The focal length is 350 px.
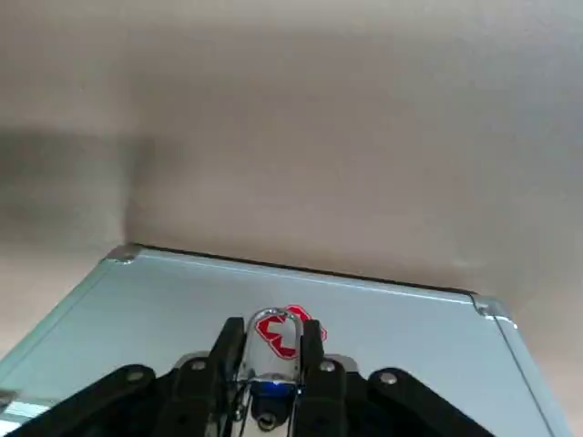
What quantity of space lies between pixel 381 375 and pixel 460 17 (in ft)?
0.493

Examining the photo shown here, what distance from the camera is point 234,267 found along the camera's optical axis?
217 mm

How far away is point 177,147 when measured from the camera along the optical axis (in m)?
0.199

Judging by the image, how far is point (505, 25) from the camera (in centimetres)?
15.1

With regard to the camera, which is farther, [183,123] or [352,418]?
[183,123]

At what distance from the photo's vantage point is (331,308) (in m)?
0.191

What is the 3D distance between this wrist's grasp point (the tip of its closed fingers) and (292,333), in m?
0.008

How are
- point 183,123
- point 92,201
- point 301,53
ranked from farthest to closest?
point 92,201, point 183,123, point 301,53

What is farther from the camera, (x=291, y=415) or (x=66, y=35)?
(x=66, y=35)

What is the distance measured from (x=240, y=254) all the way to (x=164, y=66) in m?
0.116

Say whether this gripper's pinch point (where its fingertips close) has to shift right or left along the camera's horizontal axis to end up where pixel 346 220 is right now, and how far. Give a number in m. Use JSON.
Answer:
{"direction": "right", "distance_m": 0.039}

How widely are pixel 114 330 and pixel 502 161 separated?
20.8cm

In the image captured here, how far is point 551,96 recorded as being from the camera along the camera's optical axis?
16.1 centimetres

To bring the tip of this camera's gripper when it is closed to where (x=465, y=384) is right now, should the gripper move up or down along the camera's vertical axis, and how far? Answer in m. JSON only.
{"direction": "down", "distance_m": 0.020}

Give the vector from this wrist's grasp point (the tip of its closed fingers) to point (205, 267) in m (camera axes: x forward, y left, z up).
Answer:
(0.059, 0.045, 0.024)

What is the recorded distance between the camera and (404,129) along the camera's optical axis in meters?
0.178

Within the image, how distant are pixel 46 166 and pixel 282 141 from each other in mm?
150

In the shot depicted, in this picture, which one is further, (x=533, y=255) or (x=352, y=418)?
(x=533, y=255)

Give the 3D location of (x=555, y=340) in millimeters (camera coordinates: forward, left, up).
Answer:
(226, -169, -76)

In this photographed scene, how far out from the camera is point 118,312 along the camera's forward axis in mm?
175

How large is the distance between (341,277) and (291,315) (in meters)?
0.069

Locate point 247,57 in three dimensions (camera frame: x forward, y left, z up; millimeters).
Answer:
(172, 22, 81)

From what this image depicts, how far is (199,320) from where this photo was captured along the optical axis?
0.573ft

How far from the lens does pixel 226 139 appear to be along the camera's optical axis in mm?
193

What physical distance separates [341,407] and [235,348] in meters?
0.059

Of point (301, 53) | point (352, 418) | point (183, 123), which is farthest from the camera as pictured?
point (183, 123)

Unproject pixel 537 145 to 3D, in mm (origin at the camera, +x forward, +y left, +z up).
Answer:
(172, -120, 39)
